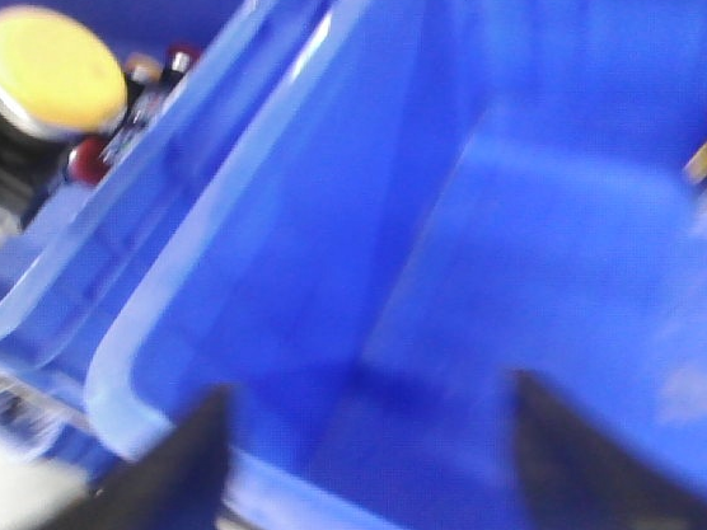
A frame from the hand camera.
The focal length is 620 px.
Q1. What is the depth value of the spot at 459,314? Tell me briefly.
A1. 348 millimetres, roughly.

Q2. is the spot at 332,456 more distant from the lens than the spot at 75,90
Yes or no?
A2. Yes.

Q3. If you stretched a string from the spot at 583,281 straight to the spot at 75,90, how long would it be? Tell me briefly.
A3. About 266 millimetres apart.

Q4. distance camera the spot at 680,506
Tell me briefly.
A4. About 77 millimetres from the camera.

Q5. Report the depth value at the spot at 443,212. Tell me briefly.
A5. Estimated at 385 millimetres.

